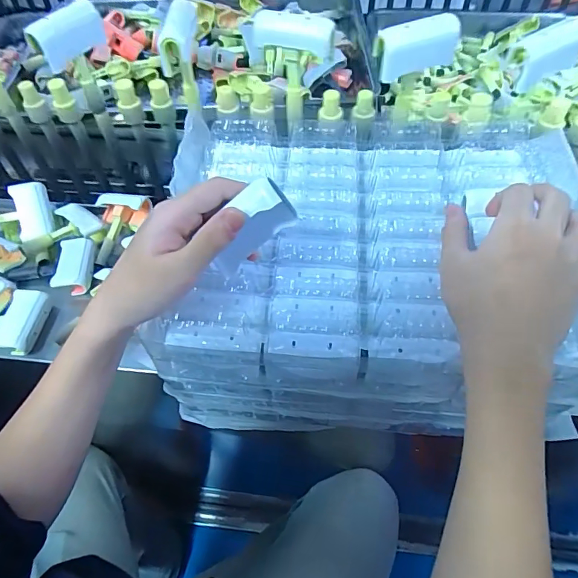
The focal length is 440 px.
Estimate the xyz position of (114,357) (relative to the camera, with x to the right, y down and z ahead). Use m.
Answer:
(-0.132, 0.052, 0.329)

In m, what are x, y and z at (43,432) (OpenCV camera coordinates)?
(-0.199, 0.116, 0.351)

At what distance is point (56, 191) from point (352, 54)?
20.13 inches

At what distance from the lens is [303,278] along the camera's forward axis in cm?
37.6

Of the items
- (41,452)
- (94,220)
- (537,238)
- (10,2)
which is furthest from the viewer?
(10,2)

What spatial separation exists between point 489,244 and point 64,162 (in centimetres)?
55.7

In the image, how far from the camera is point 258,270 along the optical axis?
1.229 feet

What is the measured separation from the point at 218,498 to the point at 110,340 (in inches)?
37.53

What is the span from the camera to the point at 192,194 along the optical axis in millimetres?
299

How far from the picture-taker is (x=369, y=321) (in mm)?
348

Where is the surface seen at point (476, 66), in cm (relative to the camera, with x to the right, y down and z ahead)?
(33.8, -40.1, 80.2)

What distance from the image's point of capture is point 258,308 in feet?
1.17

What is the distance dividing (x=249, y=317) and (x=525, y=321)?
196 millimetres

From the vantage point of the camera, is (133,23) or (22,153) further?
(133,23)

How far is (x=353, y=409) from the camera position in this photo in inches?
16.10

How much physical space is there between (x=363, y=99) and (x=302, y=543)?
556 mm

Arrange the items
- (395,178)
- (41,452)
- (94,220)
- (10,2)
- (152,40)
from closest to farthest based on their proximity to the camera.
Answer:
(41,452)
(395,178)
(94,220)
(152,40)
(10,2)

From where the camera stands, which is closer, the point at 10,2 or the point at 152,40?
the point at 152,40

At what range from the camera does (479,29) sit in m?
0.86

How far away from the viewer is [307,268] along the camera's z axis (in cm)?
37.9

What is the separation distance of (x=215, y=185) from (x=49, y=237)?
35.4cm

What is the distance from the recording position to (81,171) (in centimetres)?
61.6

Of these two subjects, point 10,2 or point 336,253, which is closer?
point 336,253
